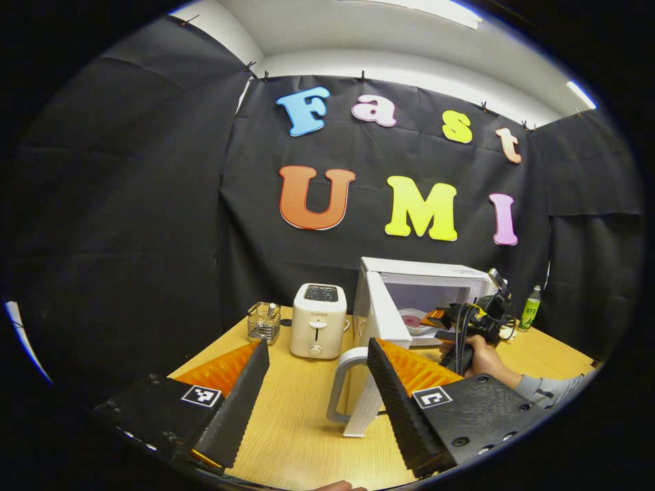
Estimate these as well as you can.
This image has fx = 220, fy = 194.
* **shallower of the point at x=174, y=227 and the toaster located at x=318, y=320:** toaster located at x=318, y=320
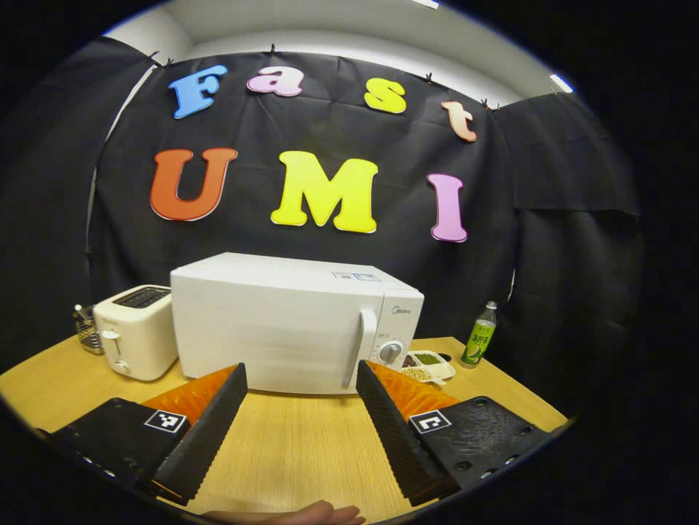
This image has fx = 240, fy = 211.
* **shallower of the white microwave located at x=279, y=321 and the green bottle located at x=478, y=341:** white microwave
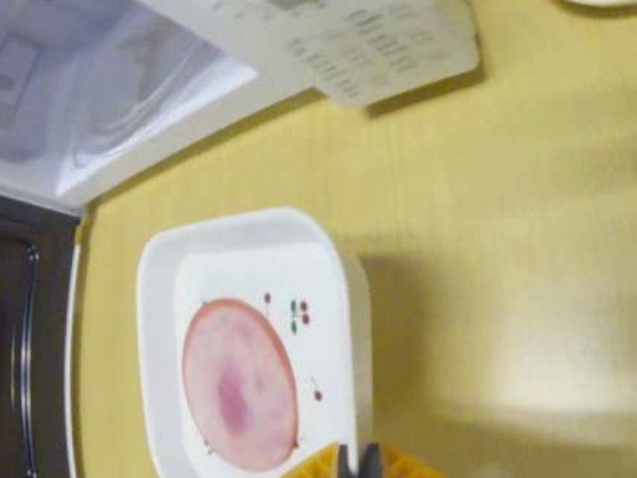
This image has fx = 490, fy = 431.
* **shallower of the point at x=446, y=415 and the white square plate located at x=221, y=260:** point at x=446, y=415
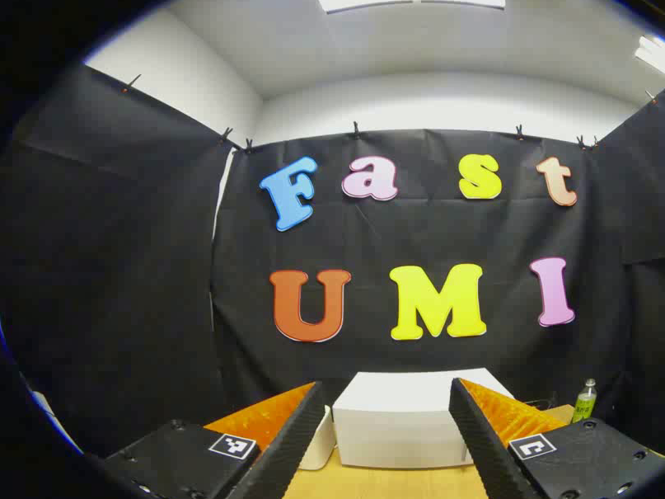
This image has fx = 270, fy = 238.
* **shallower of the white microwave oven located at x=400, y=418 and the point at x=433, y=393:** white microwave oven located at x=400, y=418
